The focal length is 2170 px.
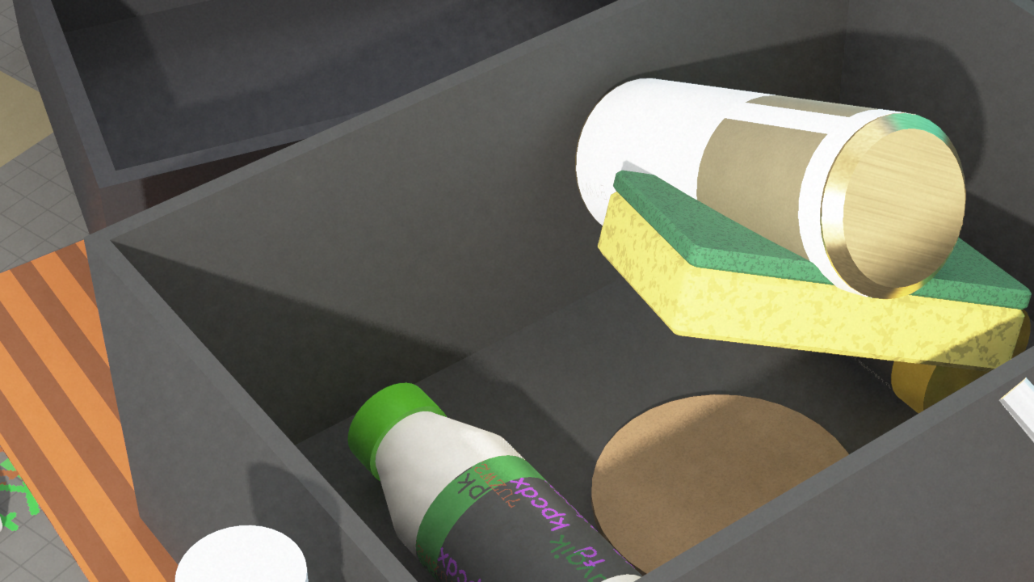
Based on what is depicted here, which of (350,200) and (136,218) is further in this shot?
(350,200)

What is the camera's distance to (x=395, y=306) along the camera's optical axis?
0.71m

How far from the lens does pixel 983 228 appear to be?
2.494 feet

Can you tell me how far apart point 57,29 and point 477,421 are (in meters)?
0.21

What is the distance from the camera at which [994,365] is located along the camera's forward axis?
25.21 inches

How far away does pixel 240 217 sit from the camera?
0.65 meters

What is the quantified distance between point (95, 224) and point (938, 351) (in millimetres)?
305

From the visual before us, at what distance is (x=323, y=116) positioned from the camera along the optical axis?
33.52 inches

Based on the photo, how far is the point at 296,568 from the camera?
19.56 inches

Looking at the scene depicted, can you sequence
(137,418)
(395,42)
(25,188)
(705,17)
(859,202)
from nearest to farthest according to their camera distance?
(859,202) → (137,418) → (705,17) → (25,188) → (395,42)

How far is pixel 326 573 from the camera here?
56.4cm

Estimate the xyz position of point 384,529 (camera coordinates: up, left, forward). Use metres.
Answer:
(-0.076, 0.042, 0.693)

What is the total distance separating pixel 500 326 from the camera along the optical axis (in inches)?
29.61

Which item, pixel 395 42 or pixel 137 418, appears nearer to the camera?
pixel 137 418

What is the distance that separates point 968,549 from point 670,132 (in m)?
0.15

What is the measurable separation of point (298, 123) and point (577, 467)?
21.3 centimetres

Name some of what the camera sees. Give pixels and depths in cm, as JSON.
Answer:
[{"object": "bottle", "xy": [473, 499], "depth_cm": 64.3}, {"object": "sponge", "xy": [791, 293], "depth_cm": 61.2}]

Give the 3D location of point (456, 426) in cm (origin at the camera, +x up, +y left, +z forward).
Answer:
(-4.2, 1.9, 67.0)
